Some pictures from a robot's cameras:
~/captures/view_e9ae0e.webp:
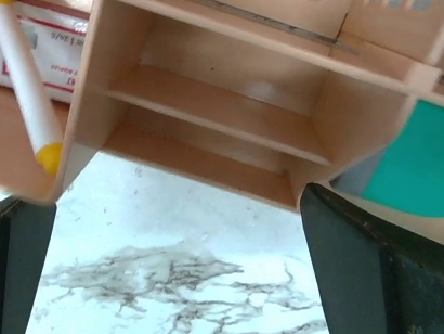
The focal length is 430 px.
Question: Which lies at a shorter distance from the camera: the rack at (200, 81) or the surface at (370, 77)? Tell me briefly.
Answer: the surface at (370, 77)

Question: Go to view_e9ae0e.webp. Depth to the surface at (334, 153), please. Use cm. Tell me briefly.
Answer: 15.0 cm, roughly.

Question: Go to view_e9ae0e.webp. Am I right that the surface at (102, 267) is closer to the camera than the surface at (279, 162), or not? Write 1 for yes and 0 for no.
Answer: 0

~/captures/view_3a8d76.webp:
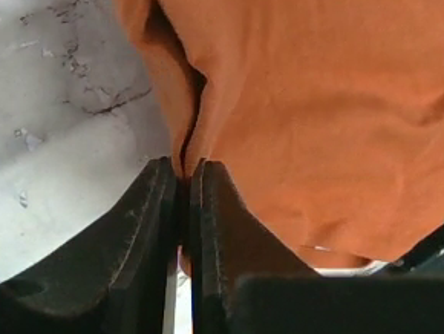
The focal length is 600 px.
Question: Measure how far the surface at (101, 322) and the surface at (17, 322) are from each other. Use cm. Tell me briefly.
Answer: I'd say 0.8 cm.

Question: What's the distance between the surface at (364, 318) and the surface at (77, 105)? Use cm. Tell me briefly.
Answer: Around 14.8 cm.

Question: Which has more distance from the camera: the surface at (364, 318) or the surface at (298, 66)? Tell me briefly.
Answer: I'd go with the surface at (298, 66).

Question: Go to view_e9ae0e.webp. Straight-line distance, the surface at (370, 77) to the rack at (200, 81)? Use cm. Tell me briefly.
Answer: Approximately 9.6 cm.

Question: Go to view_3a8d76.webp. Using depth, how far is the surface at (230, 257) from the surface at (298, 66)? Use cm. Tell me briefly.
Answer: Around 12.5 cm, point to point.

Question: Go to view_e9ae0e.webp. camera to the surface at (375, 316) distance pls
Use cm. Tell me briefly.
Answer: I'd say 9.3 cm.

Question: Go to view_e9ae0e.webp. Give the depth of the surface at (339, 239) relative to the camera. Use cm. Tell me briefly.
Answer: Approximately 11.4 cm.

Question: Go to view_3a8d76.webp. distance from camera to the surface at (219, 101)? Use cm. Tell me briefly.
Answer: 17.1 cm or so.

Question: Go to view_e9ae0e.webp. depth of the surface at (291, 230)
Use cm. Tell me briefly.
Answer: It's roughly 22.3 cm from the lens.

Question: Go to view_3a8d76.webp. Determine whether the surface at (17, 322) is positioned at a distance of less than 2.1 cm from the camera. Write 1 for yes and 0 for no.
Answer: 0

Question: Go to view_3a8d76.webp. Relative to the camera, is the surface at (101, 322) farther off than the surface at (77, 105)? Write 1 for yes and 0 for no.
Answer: 0

